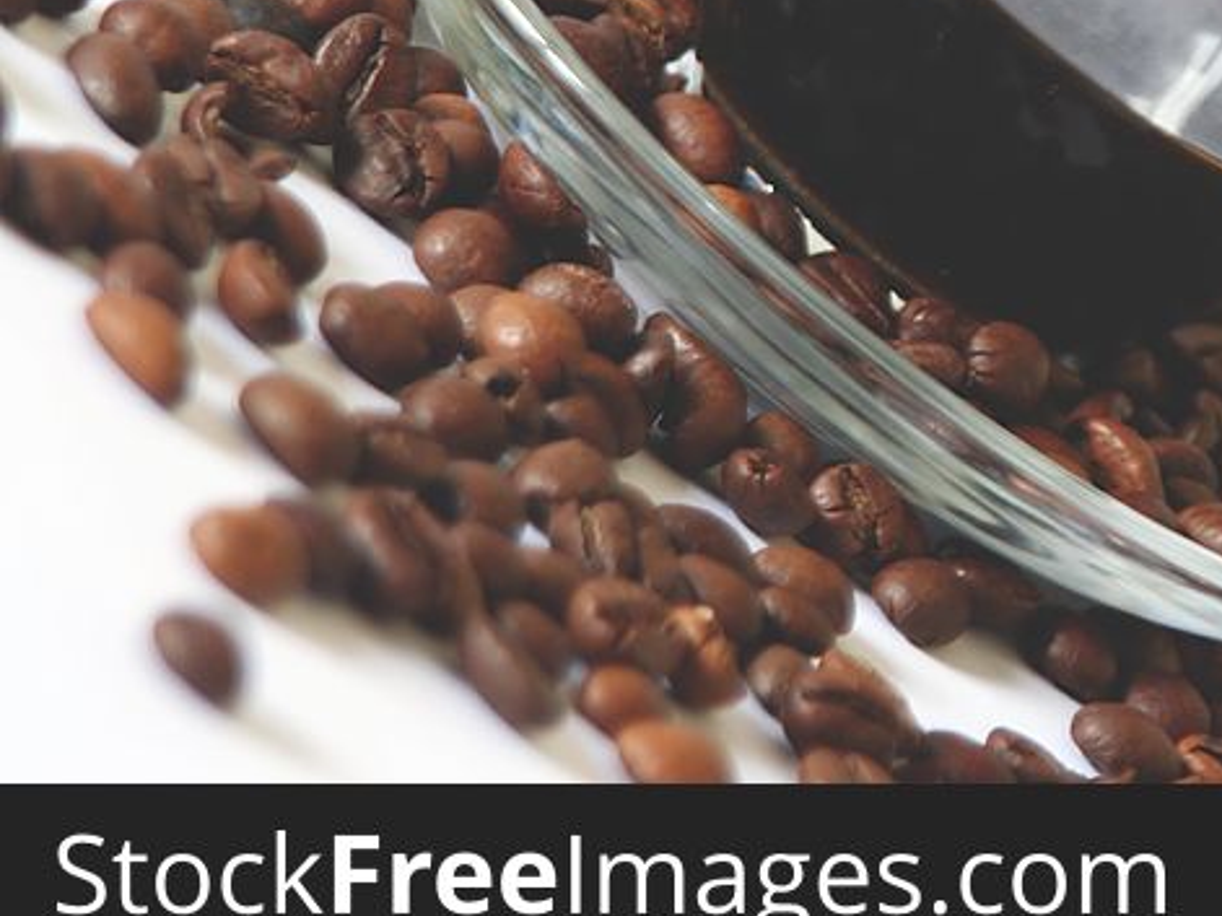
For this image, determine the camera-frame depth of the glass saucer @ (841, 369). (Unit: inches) The glass saucer @ (841, 369) sits about 13.3 in away.
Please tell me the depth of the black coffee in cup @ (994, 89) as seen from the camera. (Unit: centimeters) Roughly 34.5 cm.
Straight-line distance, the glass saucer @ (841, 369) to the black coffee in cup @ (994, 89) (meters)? They're about 0.027 m apart.
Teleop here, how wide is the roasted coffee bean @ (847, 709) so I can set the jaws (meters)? My estimate is 0.007 m.
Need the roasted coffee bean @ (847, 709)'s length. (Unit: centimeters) 1.1 cm or so.
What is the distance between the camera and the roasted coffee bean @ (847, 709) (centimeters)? It's 32.6 cm away.
